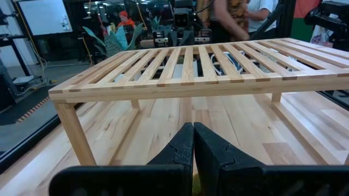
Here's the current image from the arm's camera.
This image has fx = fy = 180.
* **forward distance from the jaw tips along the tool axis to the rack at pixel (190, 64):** 6 in
